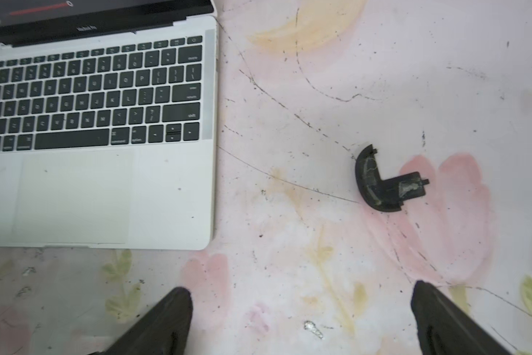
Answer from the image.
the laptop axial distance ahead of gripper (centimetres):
15.6
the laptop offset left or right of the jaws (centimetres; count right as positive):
-21.8
